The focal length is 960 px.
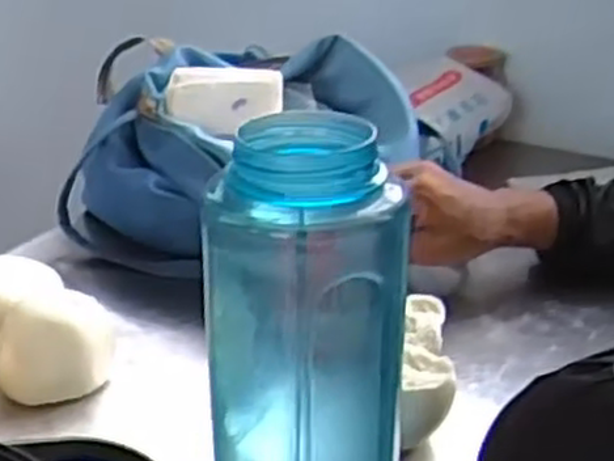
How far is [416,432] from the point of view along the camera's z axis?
583 millimetres

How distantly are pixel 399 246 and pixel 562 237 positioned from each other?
0.43 meters

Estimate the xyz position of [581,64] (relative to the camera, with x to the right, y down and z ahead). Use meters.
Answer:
(0.304, -0.183, 1.077)

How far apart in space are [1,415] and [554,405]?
0.39 m

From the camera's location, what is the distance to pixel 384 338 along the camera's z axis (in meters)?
0.47

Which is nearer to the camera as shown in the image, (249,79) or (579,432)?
(579,432)

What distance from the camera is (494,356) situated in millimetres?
729

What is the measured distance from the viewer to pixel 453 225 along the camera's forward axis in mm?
789

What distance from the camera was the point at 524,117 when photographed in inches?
45.83

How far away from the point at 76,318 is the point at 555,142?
658 millimetres

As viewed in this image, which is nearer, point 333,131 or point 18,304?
point 333,131

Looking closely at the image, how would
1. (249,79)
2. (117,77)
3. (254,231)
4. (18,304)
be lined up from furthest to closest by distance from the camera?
1. (117,77)
2. (249,79)
3. (18,304)
4. (254,231)

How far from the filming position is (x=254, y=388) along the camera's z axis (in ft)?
1.55

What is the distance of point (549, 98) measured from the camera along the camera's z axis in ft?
3.69

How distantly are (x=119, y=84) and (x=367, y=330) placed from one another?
0.56m

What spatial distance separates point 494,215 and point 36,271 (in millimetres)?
367

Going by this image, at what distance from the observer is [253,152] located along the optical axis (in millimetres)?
462

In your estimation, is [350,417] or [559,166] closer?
[350,417]

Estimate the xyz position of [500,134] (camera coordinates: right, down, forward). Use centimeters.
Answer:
(23.7, -11.8, 118.8)

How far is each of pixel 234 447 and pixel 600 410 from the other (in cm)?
18.6

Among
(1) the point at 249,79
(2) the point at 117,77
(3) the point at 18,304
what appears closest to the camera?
(3) the point at 18,304

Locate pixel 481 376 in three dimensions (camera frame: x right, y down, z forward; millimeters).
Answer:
(127, 107, 703)

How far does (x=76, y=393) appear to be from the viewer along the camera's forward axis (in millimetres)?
660
